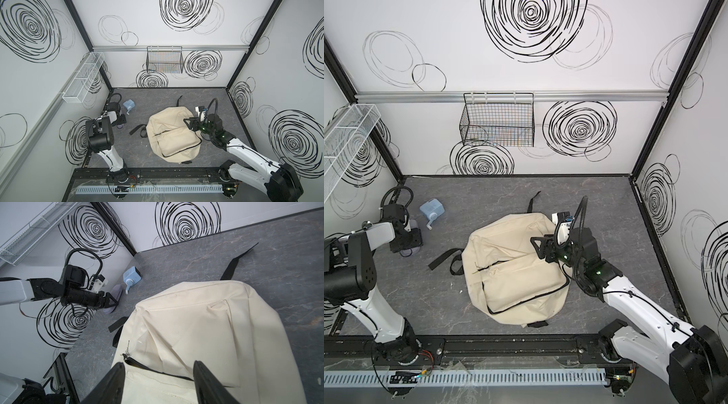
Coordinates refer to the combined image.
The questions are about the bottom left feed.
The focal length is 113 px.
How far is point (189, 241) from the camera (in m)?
0.513
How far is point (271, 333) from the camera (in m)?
0.171
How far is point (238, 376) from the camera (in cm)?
16.0
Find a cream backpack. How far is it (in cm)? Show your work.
Location: (202, 315)
Opposite edges: (118, 341), (288, 341)
Span in pixels = 288 − 118 = 170 px
Actual span ≈ 37.1 cm
Depth = focal length × actual span / span in pixels = 113 × 37.1 / 170 = 24.7 cm
